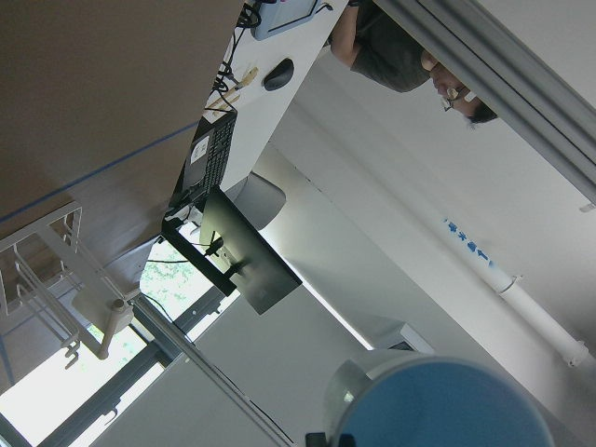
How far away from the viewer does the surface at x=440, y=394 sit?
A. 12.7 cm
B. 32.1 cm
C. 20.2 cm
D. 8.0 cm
C
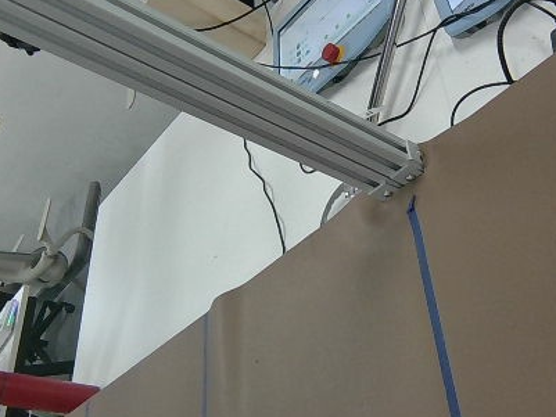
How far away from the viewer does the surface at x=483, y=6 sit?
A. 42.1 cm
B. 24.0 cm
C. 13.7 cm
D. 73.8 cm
D
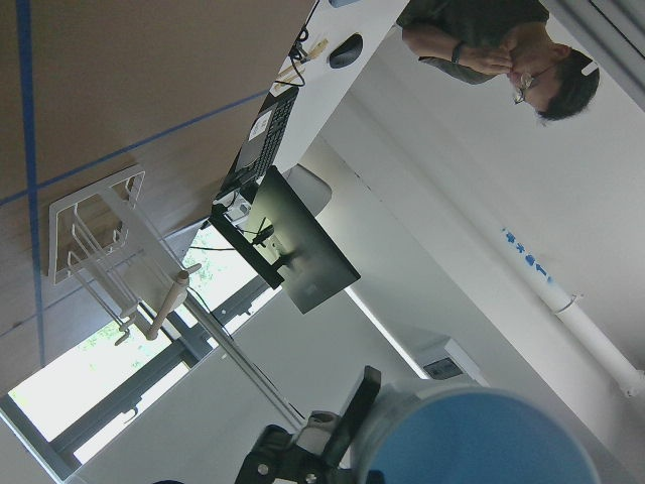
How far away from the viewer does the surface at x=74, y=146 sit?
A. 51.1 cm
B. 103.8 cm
A
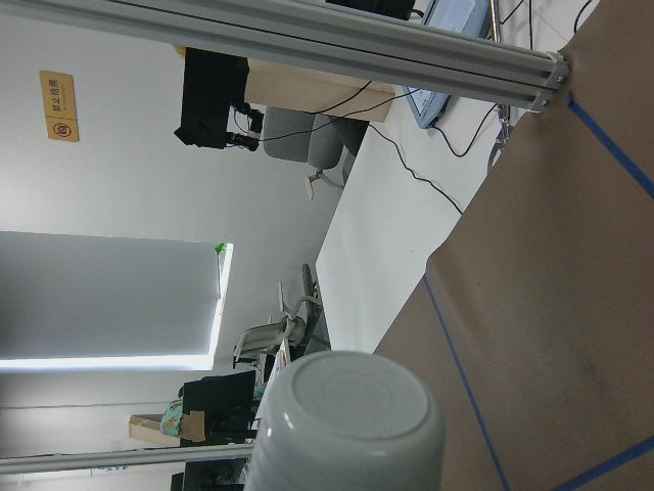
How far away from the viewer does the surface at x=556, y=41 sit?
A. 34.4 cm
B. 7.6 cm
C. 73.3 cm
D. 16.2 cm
C
